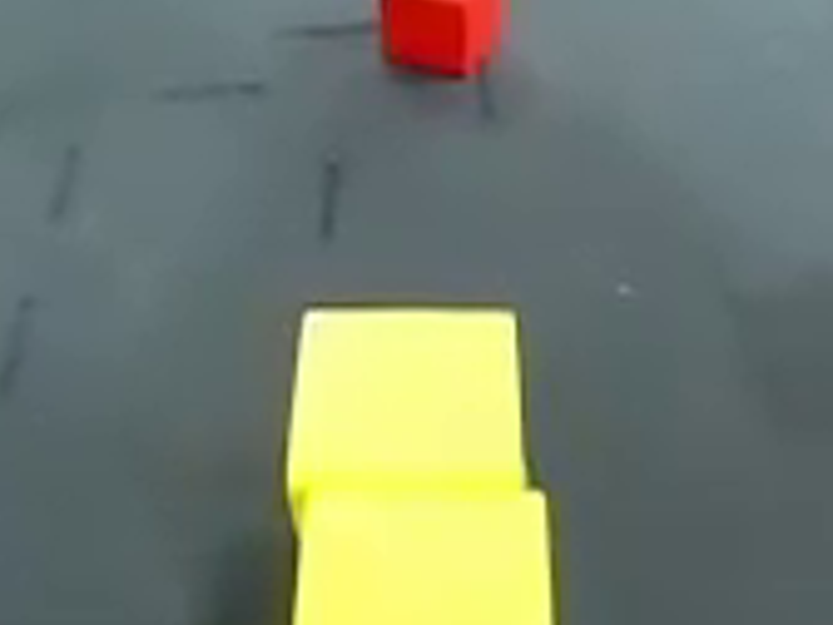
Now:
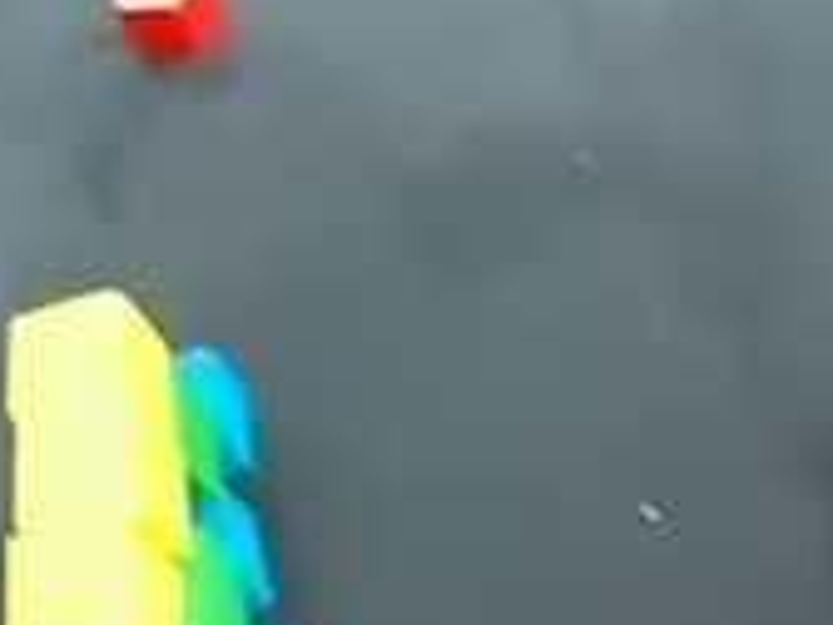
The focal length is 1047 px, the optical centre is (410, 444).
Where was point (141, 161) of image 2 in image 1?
[383, 186]
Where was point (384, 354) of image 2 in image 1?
[720, 526]
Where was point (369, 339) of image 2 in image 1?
[700, 501]
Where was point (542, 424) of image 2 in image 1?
out of view
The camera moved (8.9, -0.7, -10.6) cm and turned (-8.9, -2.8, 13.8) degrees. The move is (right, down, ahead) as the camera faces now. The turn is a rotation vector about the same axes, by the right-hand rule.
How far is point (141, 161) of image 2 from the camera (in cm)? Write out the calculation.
Match in image 1: (383, 186)
Lens distortion: too large to triangulate
Depth by eye: about 39.2 cm
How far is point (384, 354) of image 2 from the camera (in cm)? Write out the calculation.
Match in image 1: (720, 526)
Lens distortion: too large to triangulate
Depth by eye: about 33.4 cm
